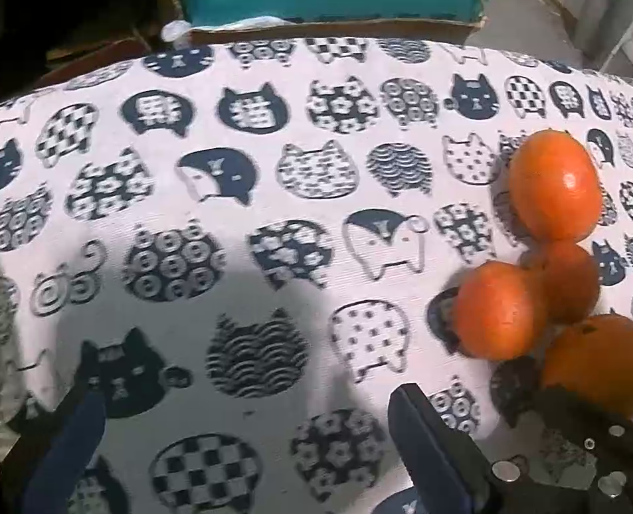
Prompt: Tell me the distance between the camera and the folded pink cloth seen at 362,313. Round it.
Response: No folded pink cloth in view, so I can't say.

